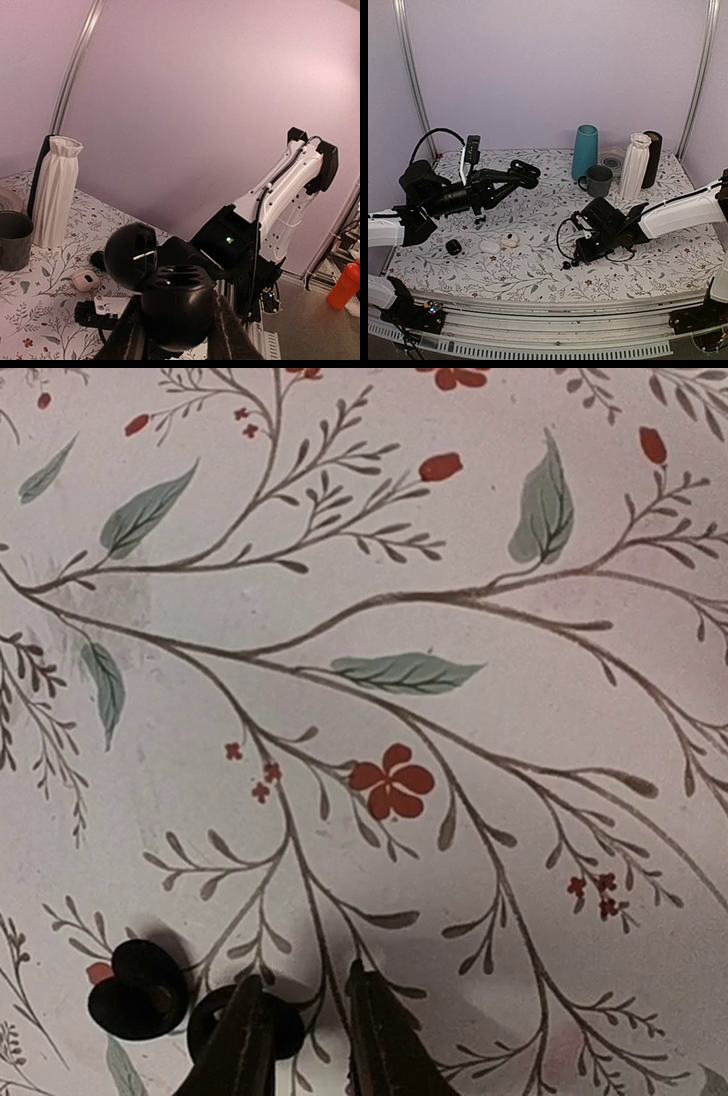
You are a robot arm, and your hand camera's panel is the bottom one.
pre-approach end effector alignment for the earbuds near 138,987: Left: 4.0 centimetres, then down: 1.4 centimetres
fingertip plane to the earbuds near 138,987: 0.9 centimetres
